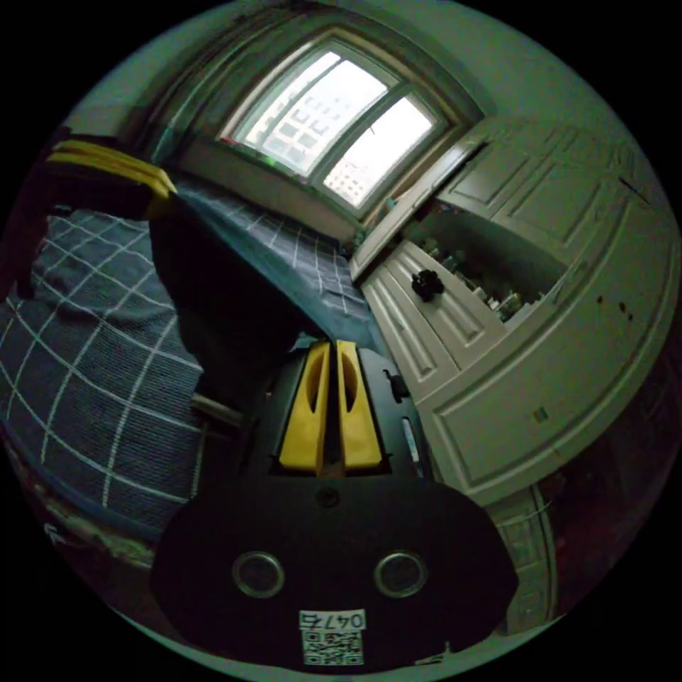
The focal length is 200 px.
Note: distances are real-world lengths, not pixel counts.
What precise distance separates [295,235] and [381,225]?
805mm

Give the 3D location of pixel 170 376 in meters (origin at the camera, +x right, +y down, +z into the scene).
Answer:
(-0.441, 0.076, 0.394)

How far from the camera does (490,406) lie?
62.5cm

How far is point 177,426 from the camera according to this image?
13.52 inches

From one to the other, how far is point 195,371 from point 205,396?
0.790 feet

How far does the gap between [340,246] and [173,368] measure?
78.71 inches

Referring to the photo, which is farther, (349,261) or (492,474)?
(349,261)

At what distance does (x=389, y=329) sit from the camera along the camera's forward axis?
1167 millimetres

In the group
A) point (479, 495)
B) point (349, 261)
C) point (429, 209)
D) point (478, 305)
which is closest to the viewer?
point (479, 495)

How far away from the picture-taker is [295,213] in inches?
66.92

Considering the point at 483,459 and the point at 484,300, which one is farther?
the point at 484,300

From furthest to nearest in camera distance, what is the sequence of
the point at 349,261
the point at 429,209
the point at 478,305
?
the point at 349,261, the point at 429,209, the point at 478,305

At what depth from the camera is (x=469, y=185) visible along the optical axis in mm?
950

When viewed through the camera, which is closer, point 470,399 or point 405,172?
point 470,399

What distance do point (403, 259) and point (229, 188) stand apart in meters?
1.730

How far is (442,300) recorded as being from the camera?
0.951 m

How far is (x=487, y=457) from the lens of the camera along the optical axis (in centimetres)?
56.2

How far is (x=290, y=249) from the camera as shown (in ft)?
4.589

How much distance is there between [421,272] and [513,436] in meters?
0.919

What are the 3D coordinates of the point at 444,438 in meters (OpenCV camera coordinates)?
(0.417, 0.379, 0.718)

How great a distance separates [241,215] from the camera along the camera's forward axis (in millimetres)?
1253

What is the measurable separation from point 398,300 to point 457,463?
0.943 meters

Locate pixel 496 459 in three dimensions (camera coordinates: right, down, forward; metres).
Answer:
(0.557, 0.409, 0.535)
